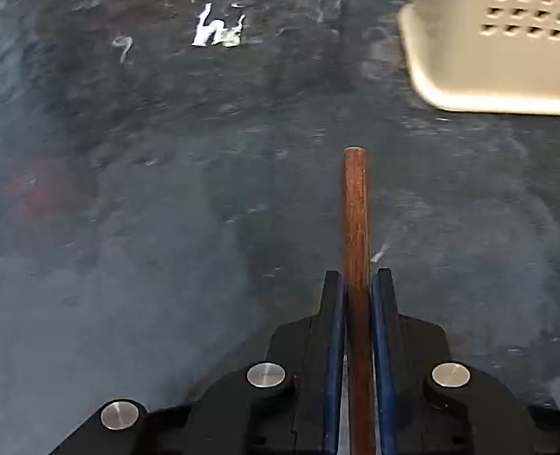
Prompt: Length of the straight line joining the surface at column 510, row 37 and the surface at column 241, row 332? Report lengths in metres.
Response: 0.125 metres

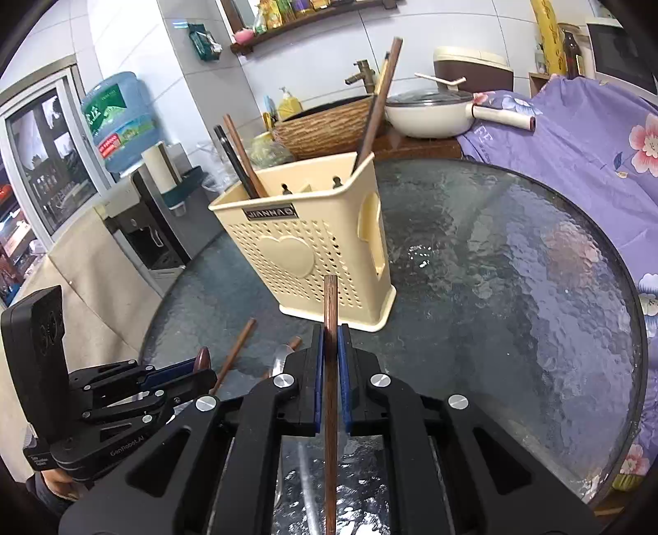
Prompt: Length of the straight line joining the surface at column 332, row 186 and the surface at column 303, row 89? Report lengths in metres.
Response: 1.020 metres

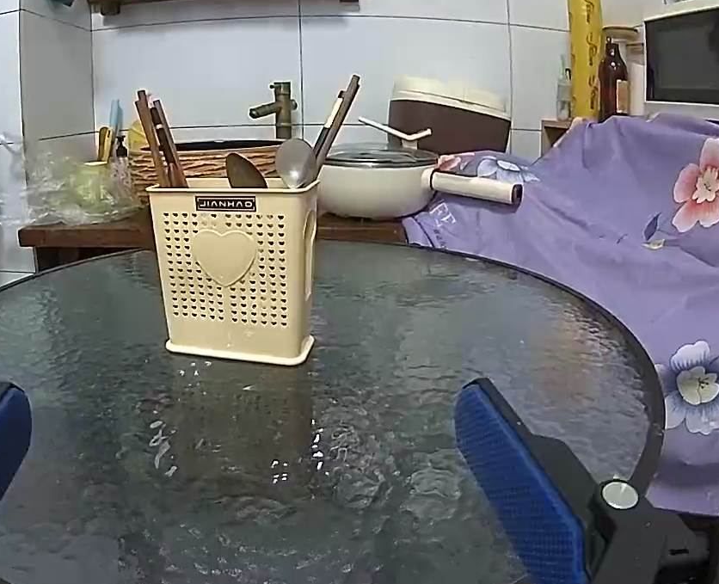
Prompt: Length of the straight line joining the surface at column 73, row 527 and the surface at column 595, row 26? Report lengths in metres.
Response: 1.463 metres

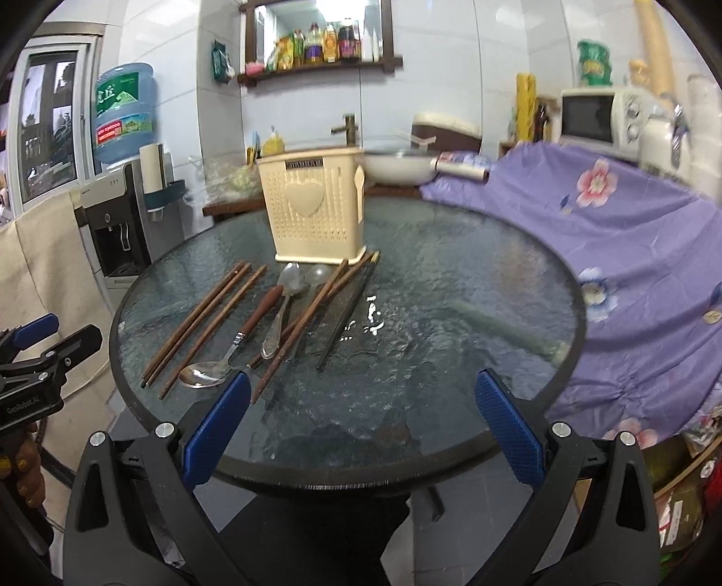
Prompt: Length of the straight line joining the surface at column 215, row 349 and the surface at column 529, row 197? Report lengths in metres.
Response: 0.861 metres

